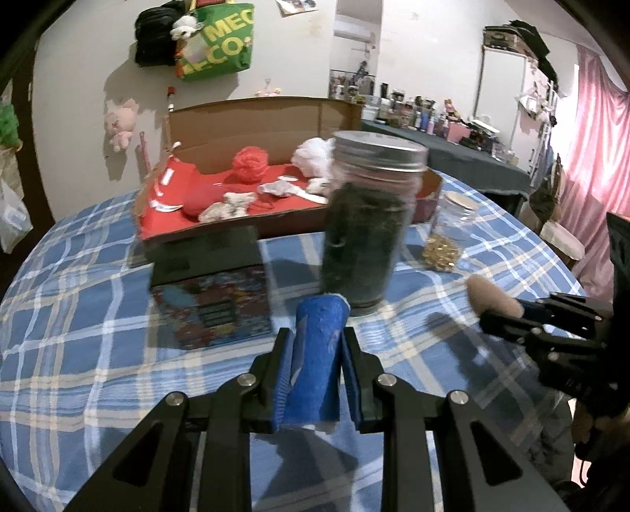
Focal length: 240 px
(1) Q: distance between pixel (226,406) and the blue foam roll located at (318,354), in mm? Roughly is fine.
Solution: Somewhere around 52mm.
